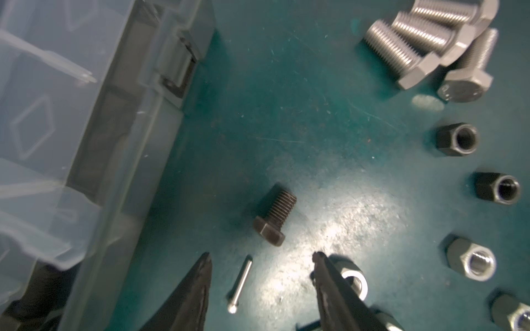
In the wrist view, how should the gripper be shifted to sit in line with the bolt at (413, 67), in centimetres?
Right: 10.6 cm; up: 8.4 cm
Which way should I jog the tool to line it up with the thin silver screw at (431, 37), left or right?
Right
how far ahead along the gripper direction is the bolt at (413, 67)
Use centimetres.
About 7.8 cm
Along the approach direction, how far must the gripper still advance to reach the thin silver screw at (431, 37), in centimetres?
About 8.7 cm
camera view, up or down, to get the fingers pointed at the thin silver screw at (431, 37)
Up
